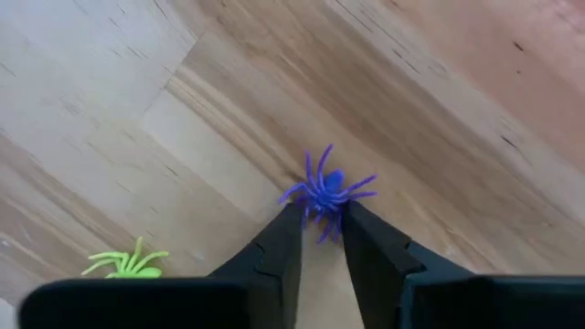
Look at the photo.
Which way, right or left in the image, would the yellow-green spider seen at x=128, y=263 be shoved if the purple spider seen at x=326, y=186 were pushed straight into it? left
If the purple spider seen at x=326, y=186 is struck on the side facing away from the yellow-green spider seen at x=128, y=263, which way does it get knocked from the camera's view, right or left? left
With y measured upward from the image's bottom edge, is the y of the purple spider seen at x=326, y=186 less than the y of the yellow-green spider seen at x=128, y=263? no
